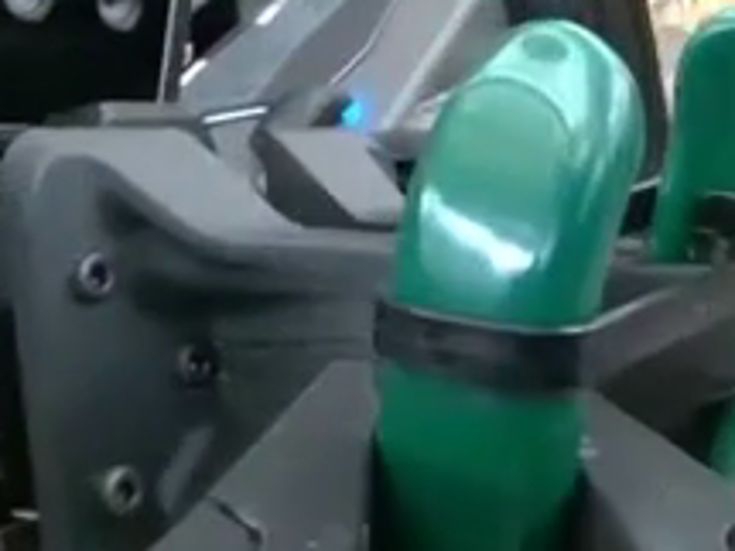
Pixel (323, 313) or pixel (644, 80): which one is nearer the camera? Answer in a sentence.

Pixel (323, 313) is nearer the lens.

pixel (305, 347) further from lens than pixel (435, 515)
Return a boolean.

True

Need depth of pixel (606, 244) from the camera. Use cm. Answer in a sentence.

Pixel (606, 244) sits about 8 centimetres away.

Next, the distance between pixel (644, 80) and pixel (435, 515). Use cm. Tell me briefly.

Roughly 57 centimetres.

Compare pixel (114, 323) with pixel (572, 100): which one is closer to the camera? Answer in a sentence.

Pixel (572, 100) is the nearer one.

